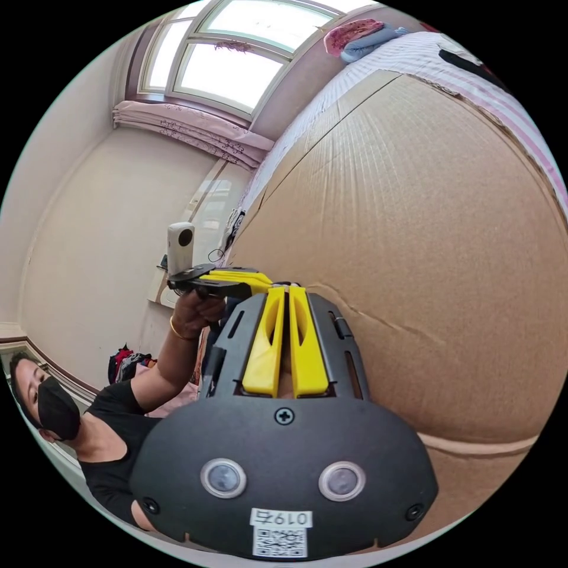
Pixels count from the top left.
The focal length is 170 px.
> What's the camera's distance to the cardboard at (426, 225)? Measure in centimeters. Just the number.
9.4
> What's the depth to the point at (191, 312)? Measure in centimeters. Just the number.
23.1
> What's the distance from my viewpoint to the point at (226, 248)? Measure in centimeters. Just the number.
147.4
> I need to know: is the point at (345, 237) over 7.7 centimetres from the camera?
Yep
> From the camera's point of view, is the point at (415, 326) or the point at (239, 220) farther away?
point at (239, 220)
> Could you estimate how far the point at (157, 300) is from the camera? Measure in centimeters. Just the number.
147.8
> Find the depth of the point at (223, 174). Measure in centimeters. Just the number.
201.4
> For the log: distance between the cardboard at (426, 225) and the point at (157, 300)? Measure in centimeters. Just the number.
204.5
